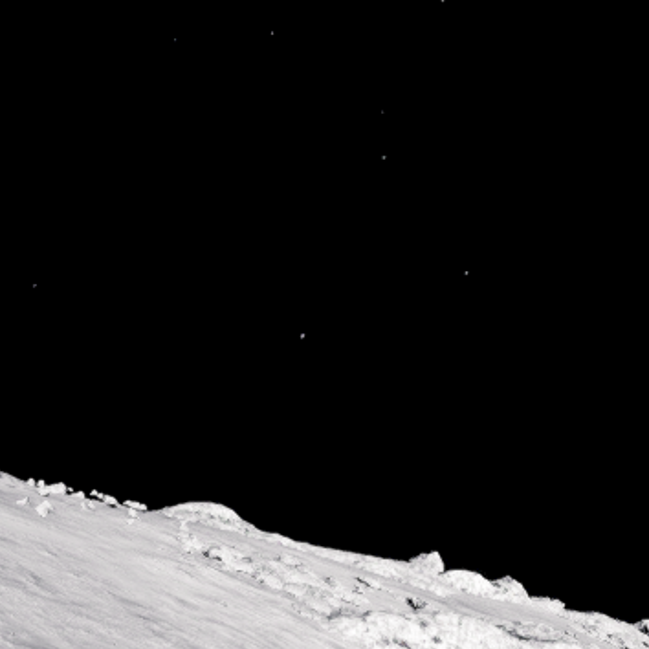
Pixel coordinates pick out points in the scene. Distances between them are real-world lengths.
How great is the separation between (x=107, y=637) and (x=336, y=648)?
29.3 ft

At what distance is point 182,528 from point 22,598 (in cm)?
1534

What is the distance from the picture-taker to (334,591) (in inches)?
872

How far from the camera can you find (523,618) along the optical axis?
37.0 m

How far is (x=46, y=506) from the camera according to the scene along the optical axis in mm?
18451

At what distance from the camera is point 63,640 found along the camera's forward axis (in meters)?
8.32

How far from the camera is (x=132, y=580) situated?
14279mm

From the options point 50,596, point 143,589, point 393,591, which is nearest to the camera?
point 50,596

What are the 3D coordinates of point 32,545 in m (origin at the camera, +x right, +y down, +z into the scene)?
(-7.61, 5.82, 13.64)

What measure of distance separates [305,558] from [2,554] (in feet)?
63.6

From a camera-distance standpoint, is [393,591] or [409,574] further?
[409,574]

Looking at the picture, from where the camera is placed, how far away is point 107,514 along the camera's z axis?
22318 millimetres

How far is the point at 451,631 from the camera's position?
1884cm

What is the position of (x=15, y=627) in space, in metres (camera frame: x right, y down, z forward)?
(-4.85, 4.81, 7.98)

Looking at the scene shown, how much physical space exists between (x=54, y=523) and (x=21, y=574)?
23.5ft

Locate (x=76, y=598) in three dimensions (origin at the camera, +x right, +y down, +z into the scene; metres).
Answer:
(-5.16, 5.76, 10.84)

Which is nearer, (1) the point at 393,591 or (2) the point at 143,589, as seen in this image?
(2) the point at 143,589

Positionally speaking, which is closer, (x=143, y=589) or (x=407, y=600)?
(x=143, y=589)

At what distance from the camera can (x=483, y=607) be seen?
114ft

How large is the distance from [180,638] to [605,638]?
42.1 m

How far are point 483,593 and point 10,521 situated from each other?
38583mm

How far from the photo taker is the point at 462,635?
61.6 feet

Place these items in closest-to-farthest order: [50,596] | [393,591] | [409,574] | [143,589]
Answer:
[50,596] < [143,589] < [393,591] < [409,574]
